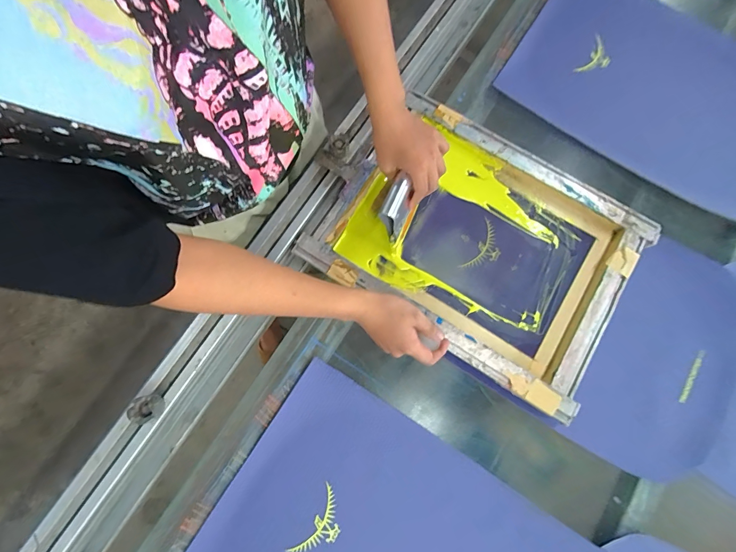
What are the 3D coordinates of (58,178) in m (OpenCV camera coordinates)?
(-0.208, -0.066, 0.225)

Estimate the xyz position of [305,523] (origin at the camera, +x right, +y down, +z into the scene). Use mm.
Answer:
(-93, 366, 496)

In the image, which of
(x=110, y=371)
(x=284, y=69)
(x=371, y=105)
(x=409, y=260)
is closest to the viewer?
(x=284, y=69)

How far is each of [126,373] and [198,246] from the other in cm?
128.9

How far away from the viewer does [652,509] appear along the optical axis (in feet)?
1.670

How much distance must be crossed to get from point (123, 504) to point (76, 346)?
3.779 ft

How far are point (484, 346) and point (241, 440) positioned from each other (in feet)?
1.323

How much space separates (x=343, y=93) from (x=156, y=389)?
172.9 centimetres

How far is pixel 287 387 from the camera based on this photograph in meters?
0.532

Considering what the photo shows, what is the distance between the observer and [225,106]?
0.313 meters

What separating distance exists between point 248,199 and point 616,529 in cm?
71.6

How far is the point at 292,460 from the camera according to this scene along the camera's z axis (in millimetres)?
510

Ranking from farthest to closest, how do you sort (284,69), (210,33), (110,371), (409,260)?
(110,371) → (409,260) → (284,69) → (210,33)

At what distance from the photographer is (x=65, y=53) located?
179mm

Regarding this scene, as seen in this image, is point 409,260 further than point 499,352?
Yes

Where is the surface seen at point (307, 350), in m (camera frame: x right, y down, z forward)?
(-0.099, 0.121, 0.546)

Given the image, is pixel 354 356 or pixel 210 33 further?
pixel 354 356

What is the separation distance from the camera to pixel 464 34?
71.2 cm

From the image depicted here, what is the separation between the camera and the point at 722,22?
825 millimetres

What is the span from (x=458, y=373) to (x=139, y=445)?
0.488 metres

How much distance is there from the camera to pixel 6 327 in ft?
4.389

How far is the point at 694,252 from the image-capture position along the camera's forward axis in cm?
56.4
